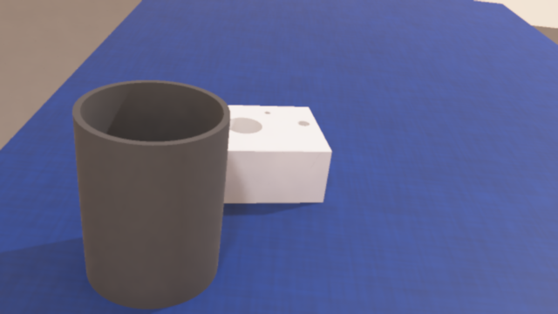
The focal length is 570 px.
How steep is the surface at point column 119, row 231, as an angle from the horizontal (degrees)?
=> 89
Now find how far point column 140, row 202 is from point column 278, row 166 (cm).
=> 14.5
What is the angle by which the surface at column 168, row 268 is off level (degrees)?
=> 89
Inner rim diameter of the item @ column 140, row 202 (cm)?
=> 7.3
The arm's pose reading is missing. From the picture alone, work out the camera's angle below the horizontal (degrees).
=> 29
